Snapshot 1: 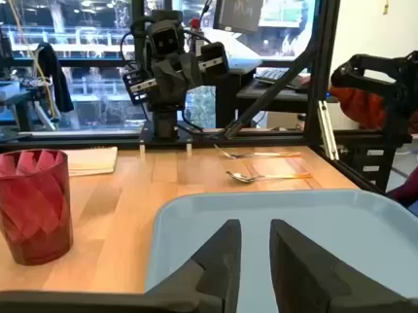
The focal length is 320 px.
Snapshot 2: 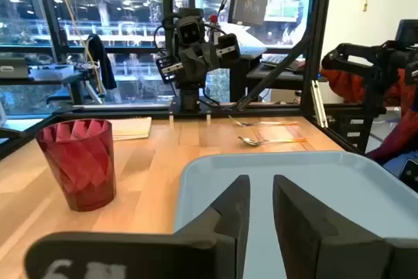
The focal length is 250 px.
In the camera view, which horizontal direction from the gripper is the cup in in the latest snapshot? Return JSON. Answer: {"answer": "left"}
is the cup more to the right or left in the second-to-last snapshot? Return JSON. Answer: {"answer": "left"}
